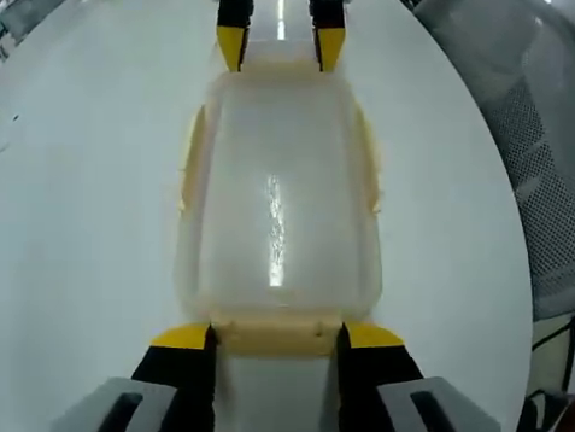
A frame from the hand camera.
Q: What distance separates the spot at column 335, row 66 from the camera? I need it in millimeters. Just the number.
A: 196
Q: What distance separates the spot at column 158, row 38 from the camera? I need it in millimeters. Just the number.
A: 220
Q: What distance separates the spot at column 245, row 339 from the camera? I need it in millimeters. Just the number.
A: 114
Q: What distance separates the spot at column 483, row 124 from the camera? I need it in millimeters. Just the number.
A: 184
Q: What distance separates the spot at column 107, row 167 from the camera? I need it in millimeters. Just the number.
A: 158
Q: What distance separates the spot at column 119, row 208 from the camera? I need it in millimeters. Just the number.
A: 147
